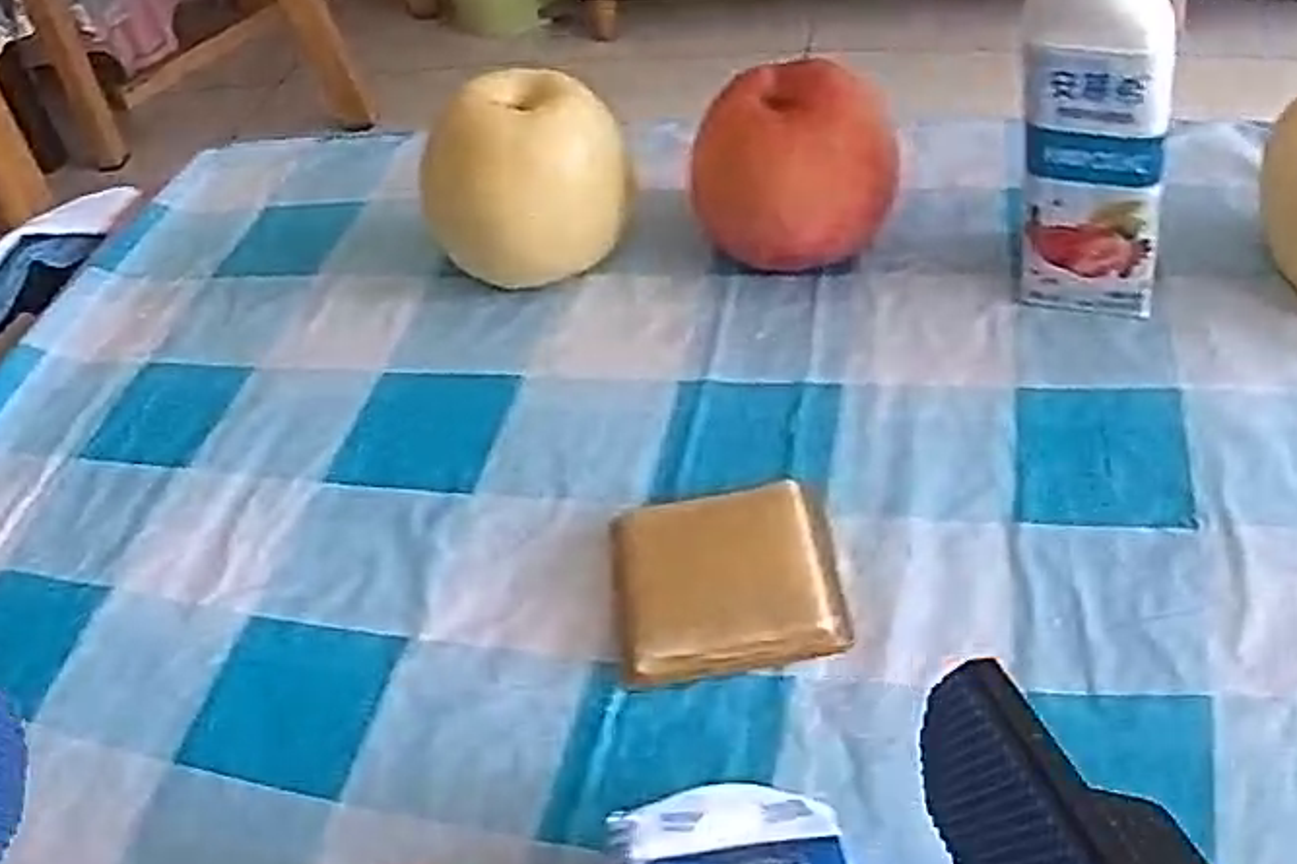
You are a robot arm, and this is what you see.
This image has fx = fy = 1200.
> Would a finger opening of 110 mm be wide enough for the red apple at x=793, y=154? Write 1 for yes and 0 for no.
1
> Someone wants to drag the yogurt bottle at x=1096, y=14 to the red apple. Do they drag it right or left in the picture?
Left
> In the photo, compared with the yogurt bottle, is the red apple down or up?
Down
